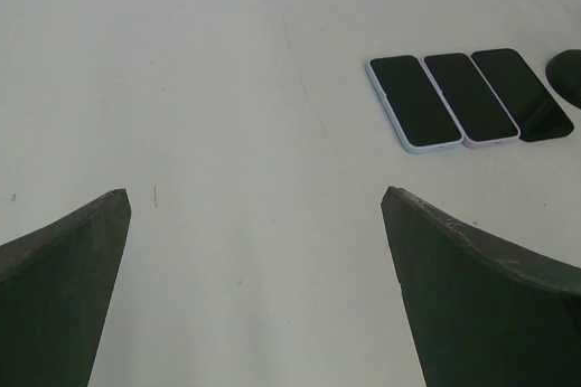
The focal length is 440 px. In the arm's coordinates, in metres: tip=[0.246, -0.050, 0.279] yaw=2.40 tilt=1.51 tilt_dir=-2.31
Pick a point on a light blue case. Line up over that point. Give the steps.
Light blue case: at (408, 144)
Going straight down, the gripper lands at: (236, 351)
Gap right in the image ≈ 0.191 m
Gap up in the image ≈ 0.222 m
Image right, in the arm's axes = (cos(yaw), sin(yaw)) = (cos(2.40), sin(2.40)) = (-0.737, 0.675)
Image up, in the arm's axes = (-sin(yaw), cos(yaw)) = (-0.675, -0.737)
Move = gap right × image right + gap up × image up = 0.191 × (-0.737, 0.675) + 0.222 × (-0.675, -0.737) = (-0.291, -0.035) m
New position = tip + move = (0.246, -0.050) + (-0.291, -0.035) = (-0.045, -0.085) m
Length of the move = √((-0.291)² + (-0.035)²) = 0.293 m
Lined up before the move (within 0.02 m)? 0.293 ≥ 0.02, so no
